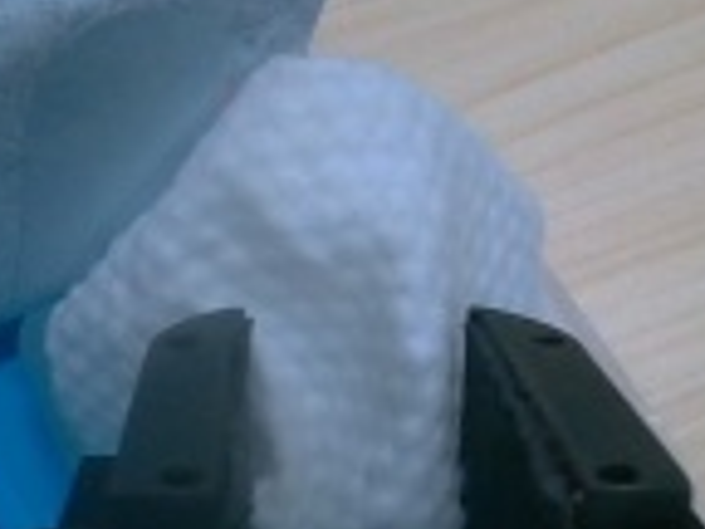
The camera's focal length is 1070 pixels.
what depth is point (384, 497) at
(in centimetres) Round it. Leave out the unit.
9
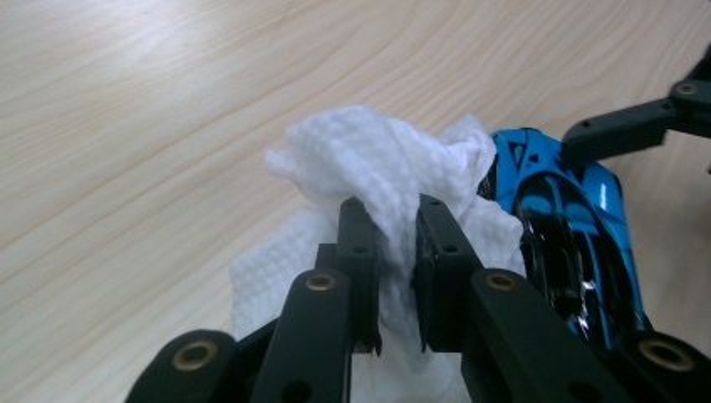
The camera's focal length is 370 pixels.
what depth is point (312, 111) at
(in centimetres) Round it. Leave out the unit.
18
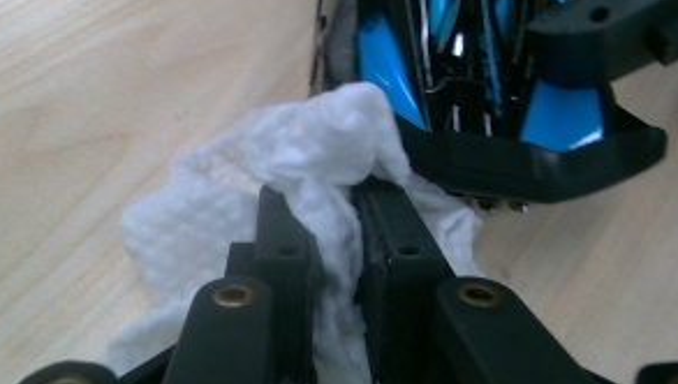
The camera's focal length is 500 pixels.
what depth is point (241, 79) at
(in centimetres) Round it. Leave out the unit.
13
